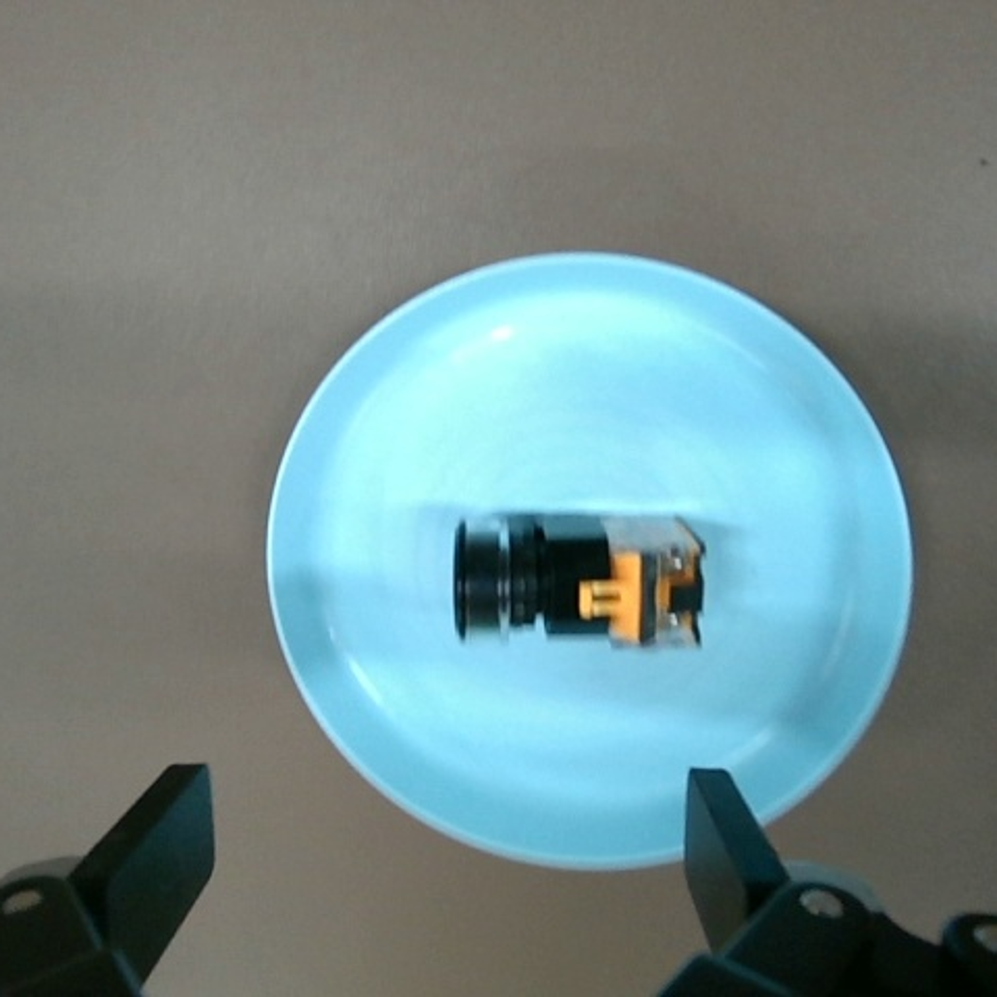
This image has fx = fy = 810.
(1) Shift the hand to face the switch: how much over and up or down?
(1) left 3.2cm / down 3.8cm
(2) right 3.2cm / up 3.8cm
(3) left 3.2cm / up 3.8cm
(4) right 3.2cm / down 3.8cm
Solution: (2)
(2) In image space from the wrist cam, does the gripper go up or down toward the plate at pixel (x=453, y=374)?
(1) down
(2) up
Solution: (2)
(3) If the end effector travels 5cm straight along where it's pointed, does it stop short of the plate?
(1) Yes
(2) No
Solution: (1)
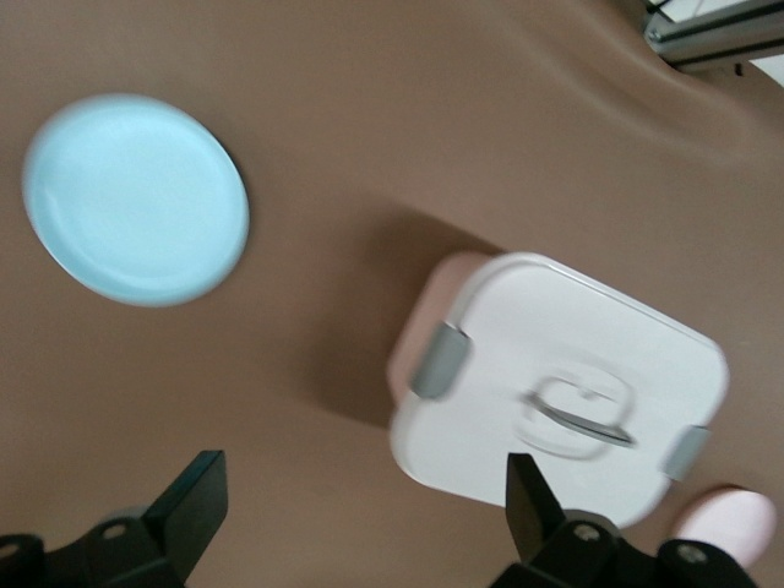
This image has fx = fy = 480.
(4) Shift the hand to face the blue plate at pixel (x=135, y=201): how much over and up or down?
(1) right 23.7cm / down 12.9cm
(2) left 23.7cm / down 12.9cm
(3) right 23.7cm / up 12.9cm
(4) left 23.7cm / up 12.9cm
Solution: (4)
(5) If the end effector travels 70cm straight along where it's pointed, does it stop short of the blue plate?
(1) Yes
(2) No
Solution: (2)
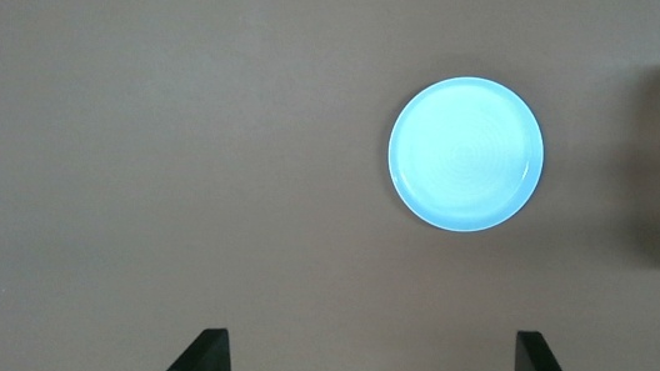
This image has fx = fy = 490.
(6) Shift the hand to face the empty pale-blue dish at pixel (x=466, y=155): how much over and up or down?
(1) right 8.8cm / down 4.8cm
(2) right 8.8cm / up 4.8cm
(3) left 8.8cm / down 4.8cm
(4) left 8.8cm / up 4.8cm
Solution: (2)
(7) If the end effector travels 78cm straight along where it's pointed, does it stop short of the empty pale-blue dish?
(1) No
(2) Yes
Solution: (1)
